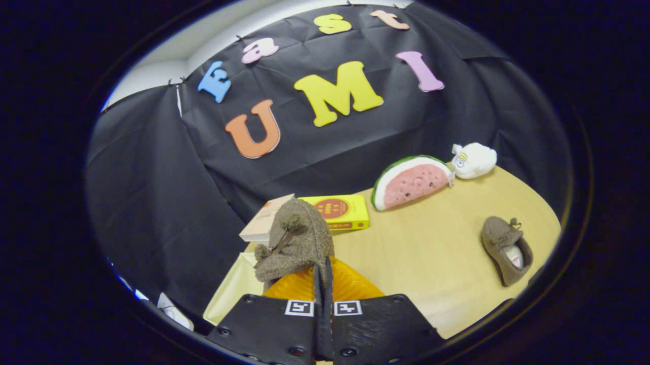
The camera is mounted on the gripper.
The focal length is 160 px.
Estimate, in the real 3D scene, the distance from point x=316, y=98 to the tabletop at x=431, y=253. Answer in inches. 32.9 inches
From this vantage point, how far off is the watermelon-slice plush at x=411, y=182 (inches)? 19.0 inches
In terms of distance from the camera, does the tabletop at x=431, y=253 exceed the yellow book at x=337, y=212? (yes/no) no
Check: point x=254, y=199 nearer than 80 inches to camera? (yes/no) yes
What's the camera's distance to point x=321, y=124 (inches)? 29.4 inches
